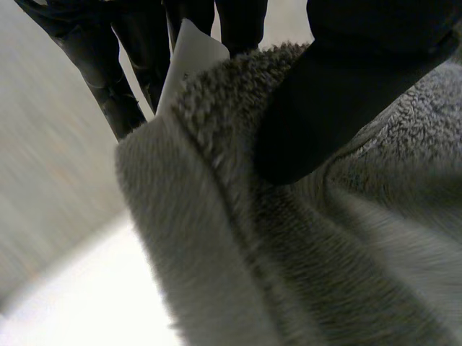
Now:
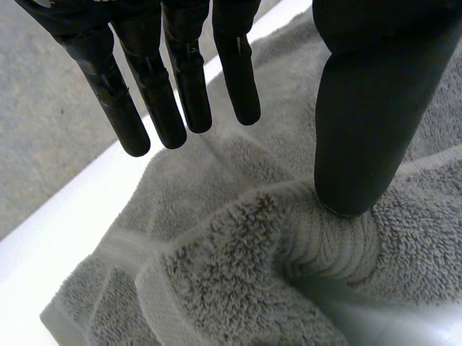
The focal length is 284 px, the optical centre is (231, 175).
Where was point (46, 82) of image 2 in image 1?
[107, 138]
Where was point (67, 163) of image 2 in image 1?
[113, 204]
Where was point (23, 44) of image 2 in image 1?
[96, 110]
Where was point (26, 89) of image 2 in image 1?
[91, 144]
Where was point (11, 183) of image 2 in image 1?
[67, 217]
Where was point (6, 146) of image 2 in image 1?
[69, 187]
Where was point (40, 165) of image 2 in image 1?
[92, 204]
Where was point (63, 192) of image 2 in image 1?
[106, 228]
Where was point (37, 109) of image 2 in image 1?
[97, 159]
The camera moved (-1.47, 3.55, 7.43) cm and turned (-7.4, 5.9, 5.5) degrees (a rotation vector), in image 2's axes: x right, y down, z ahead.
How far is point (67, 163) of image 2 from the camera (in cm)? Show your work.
In image 1: (113, 204)
Lens distortion: small
Corrected for the turn = (113, 204) rotated by (7.4, -5.9, -5.5) degrees = (80, 181)
Shift in y = 181 - 163 = 18 px
Pixels from centre = 181 - 175 = 6 px
Depth = (focal length * move down - pixels from centre * move ahead) / shift = (284 * 3.55 - 6 * 7.43) / 18 = (1008.2 - 44.58) / 18 = 963.62 / 18 = 53.5 cm
